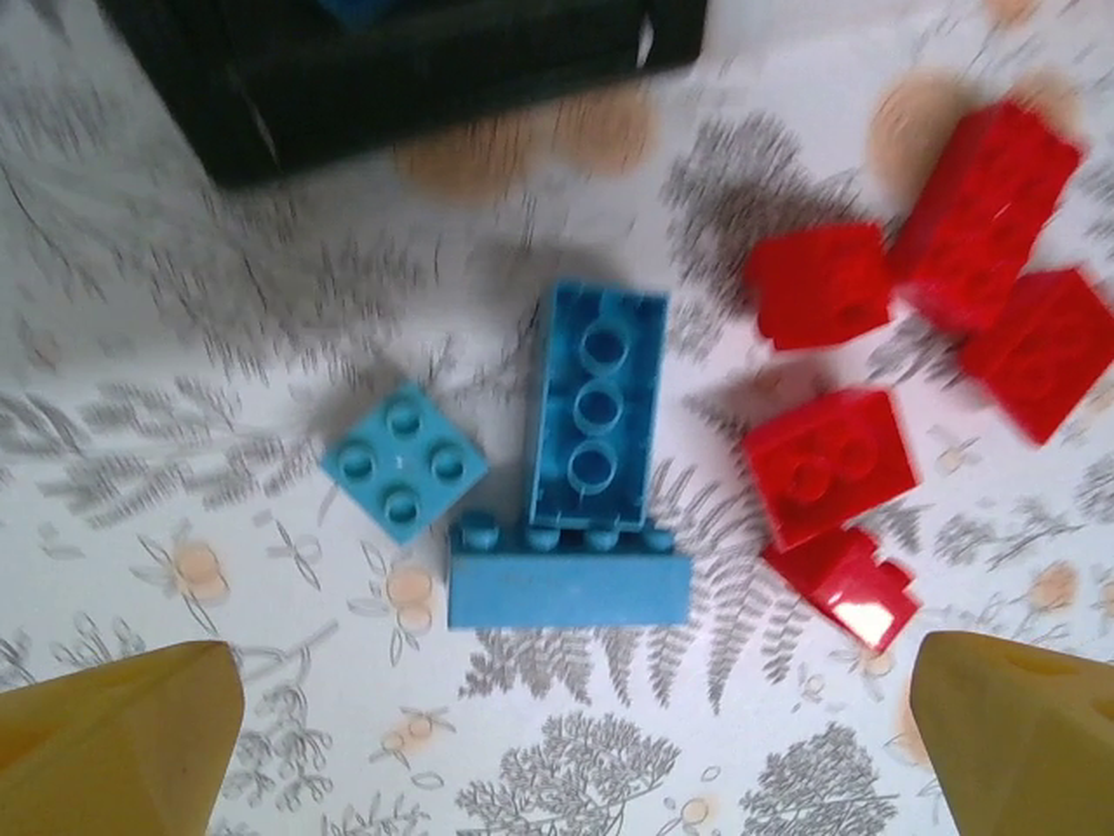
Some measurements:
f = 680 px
Looking at this image, is the blue brick at pixel (404, 462) narrow enough for a gripper whose fingers open to 6 centimetres?
(A) No (B) Yes
(B) Yes
Based on the image, is the blue lego at pixel (516, 579) less than 1 centimetre across?
(A) Yes (B) No
(B) No
From the blue lego at pixel (516, 579) to the blue brick at pixel (404, 462): what is the 3D move in camera-relative left/right, up/down and forward/back?
(A) left by 3 centimetres / down by 3 centimetres / forward by 0 centimetres (B) right by 3 centimetres / up by 3 centimetres / forward by 0 centimetres (C) right by 3 centimetres / down by 3 centimetres / forward by 0 centimetres (D) left by 3 centimetres / up by 3 centimetres / forward by 0 centimetres
(D) left by 3 centimetres / up by 3 centimetres / forward by 0 centimetres
